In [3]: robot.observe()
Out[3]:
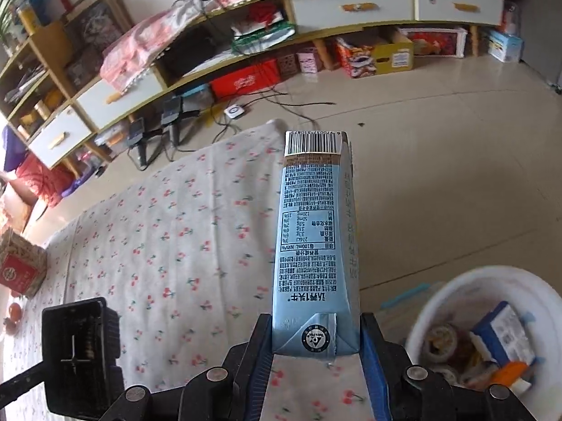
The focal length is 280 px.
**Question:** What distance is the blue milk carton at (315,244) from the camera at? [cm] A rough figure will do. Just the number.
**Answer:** 11

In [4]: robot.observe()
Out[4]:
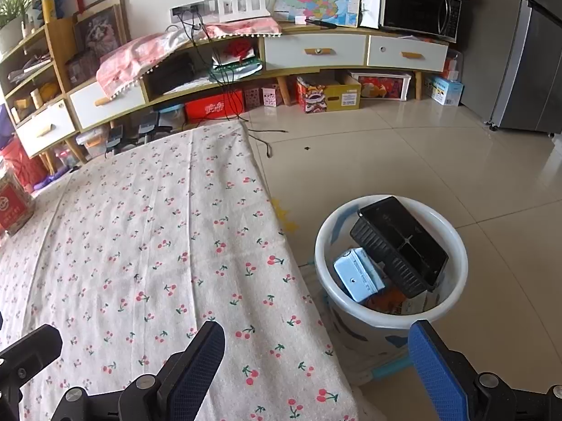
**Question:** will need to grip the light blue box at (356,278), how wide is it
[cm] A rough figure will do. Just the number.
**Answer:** 4

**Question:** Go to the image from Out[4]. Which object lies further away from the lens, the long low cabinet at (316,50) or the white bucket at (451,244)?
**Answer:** long low cabinet

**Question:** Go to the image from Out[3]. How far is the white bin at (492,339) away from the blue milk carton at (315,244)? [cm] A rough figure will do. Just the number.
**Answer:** 25

